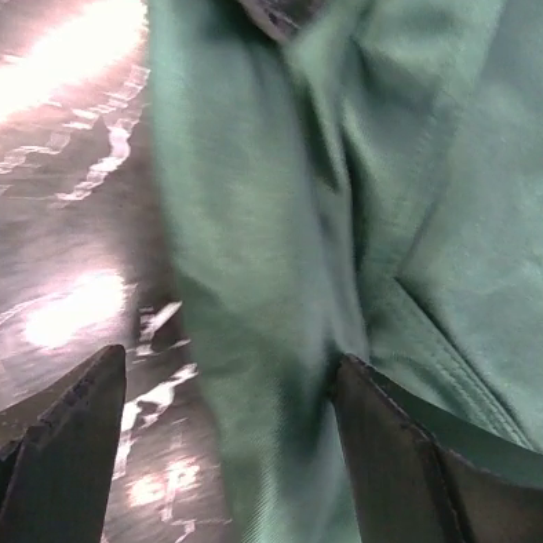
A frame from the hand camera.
The straight-line distance between the gripper tips and the green cloth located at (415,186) is 7.2 centimetres.
